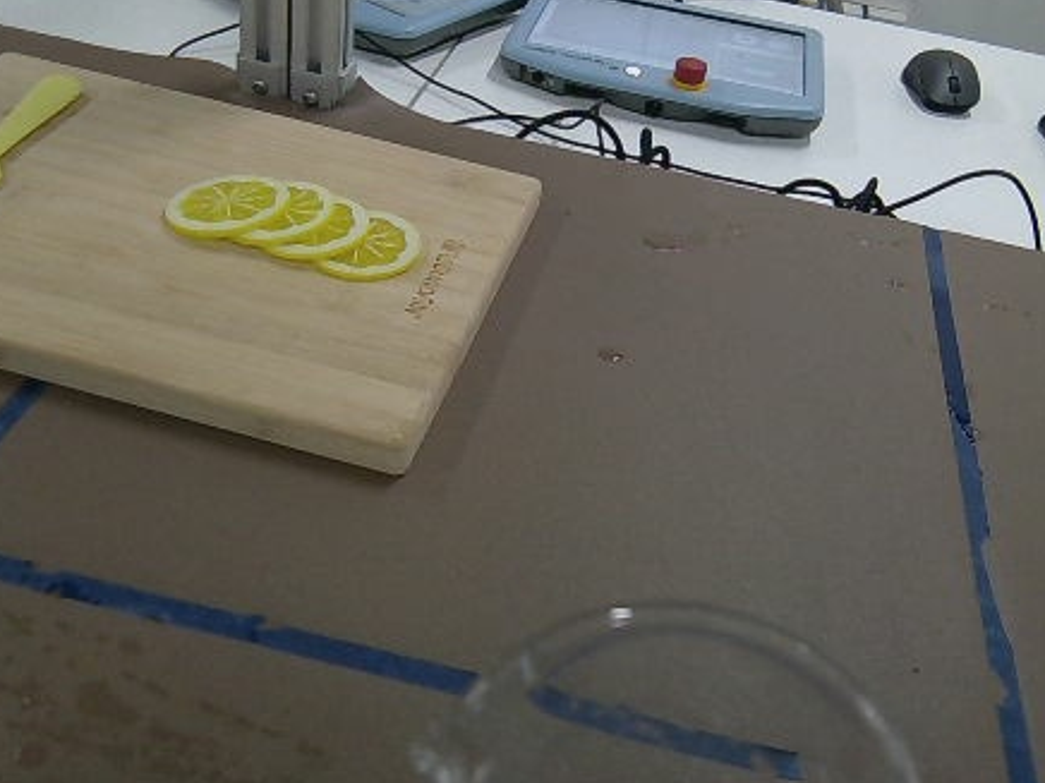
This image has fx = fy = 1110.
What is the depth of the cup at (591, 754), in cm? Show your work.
Physical span ≈ 16.5 cm
Edge pixels: (418, 754), (907, 754)
Span in pixels = 907 - 418 = 489 px
Distance = focal length · physical span / span in pixels = 1110 · 16.5 / 489 = 37.5 cm
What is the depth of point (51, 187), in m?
0.545
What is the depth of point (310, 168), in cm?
59.6
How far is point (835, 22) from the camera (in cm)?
127.4
